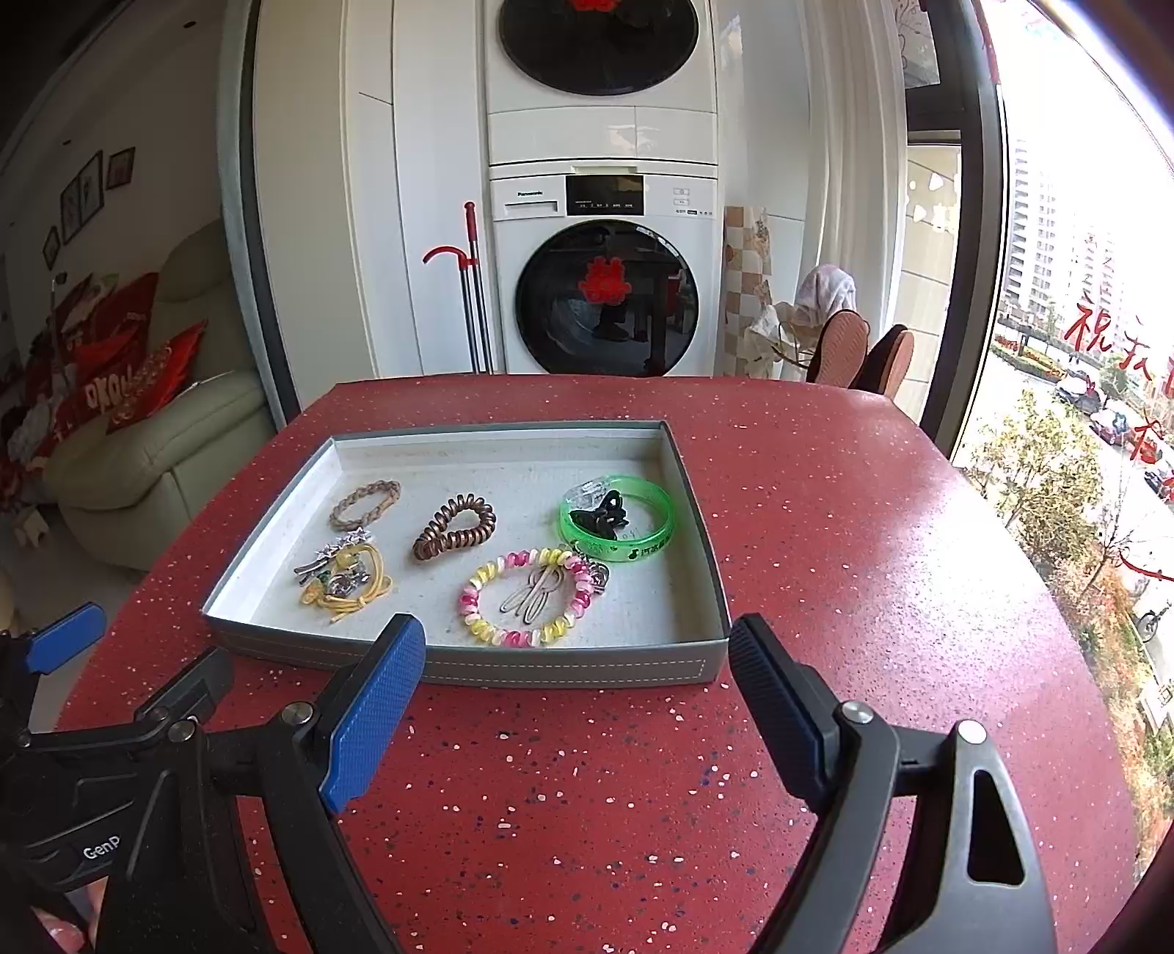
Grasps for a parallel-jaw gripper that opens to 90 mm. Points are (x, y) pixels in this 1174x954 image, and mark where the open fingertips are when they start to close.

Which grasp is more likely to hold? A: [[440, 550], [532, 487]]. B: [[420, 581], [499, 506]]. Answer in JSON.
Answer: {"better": "B", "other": "finger_hits_object"}

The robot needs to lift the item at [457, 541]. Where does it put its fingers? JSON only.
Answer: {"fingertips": [[404, 575], [510, 510]]}

